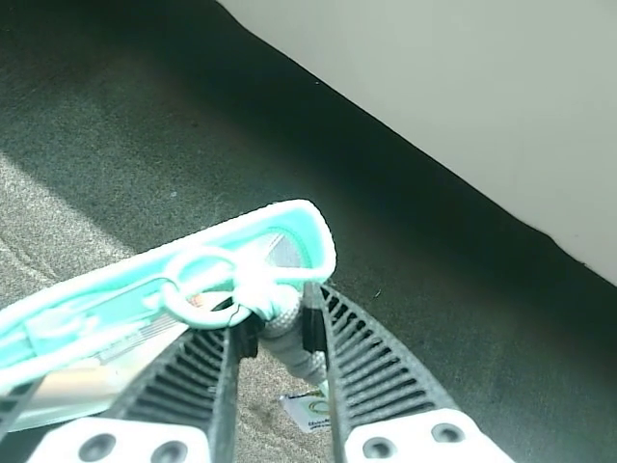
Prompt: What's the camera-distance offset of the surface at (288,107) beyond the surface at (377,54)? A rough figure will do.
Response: It's 2 in deeper.

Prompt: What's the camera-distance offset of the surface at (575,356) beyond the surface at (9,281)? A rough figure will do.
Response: It's 3 in deeper.

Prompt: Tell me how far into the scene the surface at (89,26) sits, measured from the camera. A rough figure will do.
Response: The depth is 16 in.

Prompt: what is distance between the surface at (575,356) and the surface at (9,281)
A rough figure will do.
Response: Looks like 17 in.

